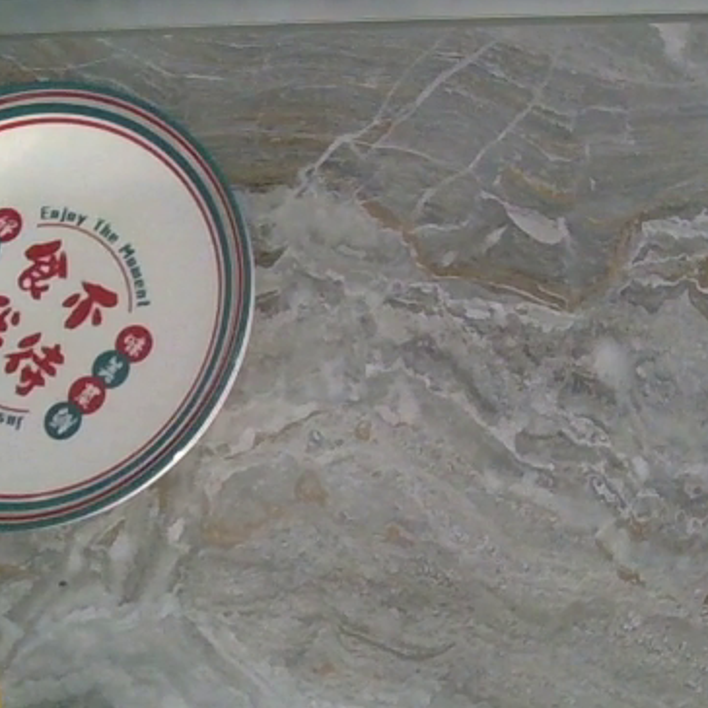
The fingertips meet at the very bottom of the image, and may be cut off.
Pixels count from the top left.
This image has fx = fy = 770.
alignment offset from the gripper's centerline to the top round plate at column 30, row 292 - 15.2 cm to the left and 3.0 cm down
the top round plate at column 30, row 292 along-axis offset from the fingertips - 25.6 cm
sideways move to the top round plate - 15.2 cm to the left
